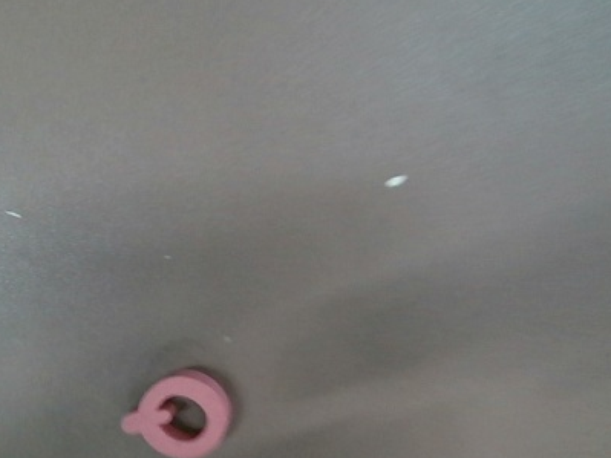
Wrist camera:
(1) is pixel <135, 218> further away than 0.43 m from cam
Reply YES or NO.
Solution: NO
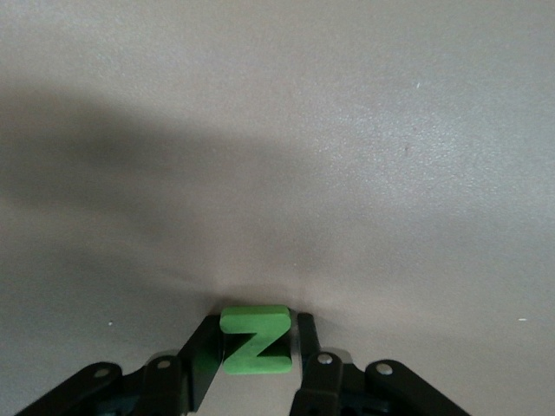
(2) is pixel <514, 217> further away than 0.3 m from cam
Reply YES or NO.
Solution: NO
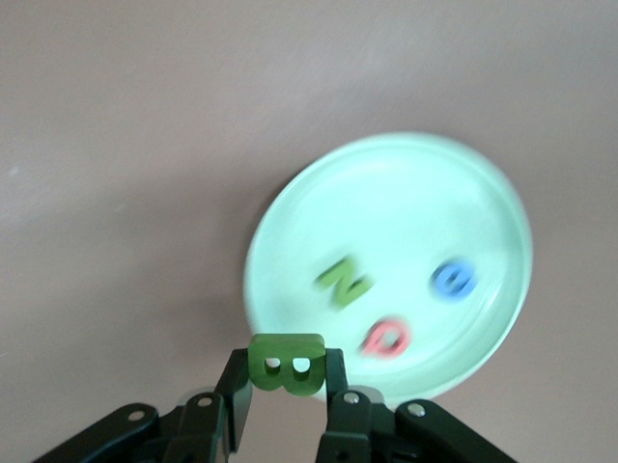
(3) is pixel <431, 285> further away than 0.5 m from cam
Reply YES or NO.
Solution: NO
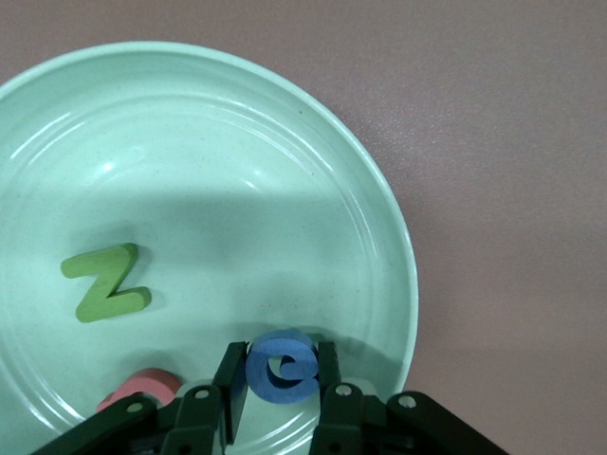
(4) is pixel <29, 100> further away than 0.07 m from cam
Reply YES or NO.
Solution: YES
